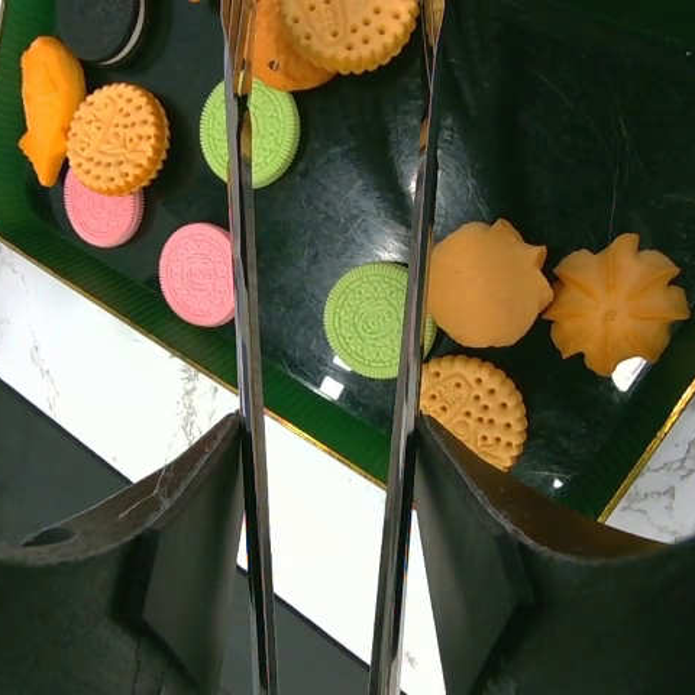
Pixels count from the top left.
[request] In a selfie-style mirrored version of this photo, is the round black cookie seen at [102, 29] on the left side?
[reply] no
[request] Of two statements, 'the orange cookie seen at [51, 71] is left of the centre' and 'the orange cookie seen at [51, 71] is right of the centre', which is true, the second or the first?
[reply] the first
